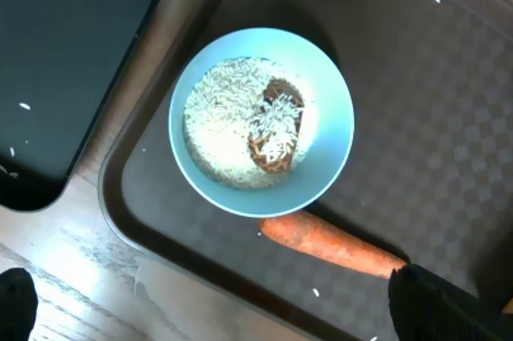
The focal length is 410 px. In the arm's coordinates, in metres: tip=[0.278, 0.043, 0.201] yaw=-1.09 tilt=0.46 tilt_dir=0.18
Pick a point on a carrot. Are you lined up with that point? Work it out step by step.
Carrot: pixel (300, 231)
Spot straight below the gripper: (171, 182)
Offset right in the picture ≈ 0.088 m
Offset up in the picture ≈ -0.031 m
Picture right, in the arm's axes = (cos(yaw), sin(yaw)) = (cos(-1.09), sin(-1.09)) = (0.462, -0.887)
Picture up, in the arm's axes = (-sin(yaw), cos(yaw)) = (0.887, 0.462)
Move = offset right × picture right + offset up × picture up = 0.088 × (0.462, -0.887) + (-0.031) × (0.887, 0.462) = (0.013, -0.092) m
Goal = tip + move = (0.278, 0.043) + (0.013, -0.092) = (0.291, -0.049) m
Length of the move = √(0.013² + (-0.092)²) = 0.093 m
Lined up (within 0.02 m)? 0.093 ≥ 0.02, so no
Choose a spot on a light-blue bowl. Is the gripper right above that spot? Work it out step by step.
Light-blue bowl: pixel (268, 42)
Spot straight below the gripper: (171, 182)
Offset right in the picture ≈ 0.063 m
Offset up in the picture ≈ 0.098 m
Picture right, in the arm's axes = (cos(yaw), sin(yaw)) = (cos(-1.09), sin(-1.09)) = (0.462, -0.887)
Picture up, in the arm's axes = (-sin(yaw), cos(yaw)) = (0.887, 0.462)
Move = offset right × picture right + offset up × picture up = 0.063 × (0.462, -0.887) + 0.098 × (0.887, 0.462) = (0.116, -0.011) m
Goal = tip + move = (0.278, 0.043) + (0.116, -0.011) = (0.394, 0.032) m
Length of the move = √(0.116² + (-0.011)²) = 0.117 m
Lined up (within 0.02 m)? 0.117 ≥ 0.02, so no
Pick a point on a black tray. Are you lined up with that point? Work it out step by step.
Black tray: pixel (483, 161)
Spot straight below the gripper: (171, 182)
Offset right in the picture ≈ 0.253 m
Offset up in the picture ≈ 0.015 m
Picture right, in the arm's axes = (cos(yaw), sin(yaw)) = (cos(-1.09), sin(-1.09)) = (0.462, -0.887)
Picture up, in the arm's axes = (-sin(yaw), cos(yaw)) = (0.887, 0.462)
Move = offset right × picture right + offset up × picture up = 0.253 × (0.462, -0.887) + 0.015 × (0.887, 0.462) = (0.130, -0.217) m
Goal = tip + move = (0.278, 0.043) + (0.130, -0.217) = (0.408, -0.174) m
Length of the move = √(0.130² + (-0.217)²) = 0.253 m
Lined up (within 0.02 m)? 0.253 ≥ 0.02, so no
